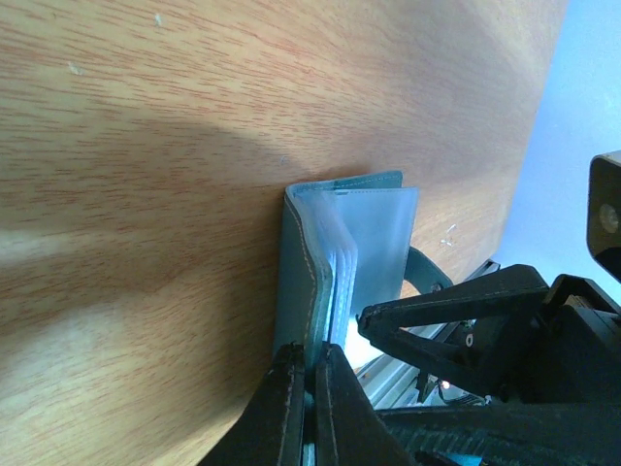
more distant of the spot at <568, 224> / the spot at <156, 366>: spot at <568, 224>
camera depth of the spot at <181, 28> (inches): 3.7
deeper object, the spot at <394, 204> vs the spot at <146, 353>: spot at <394, 204>
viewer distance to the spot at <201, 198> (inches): 4.4
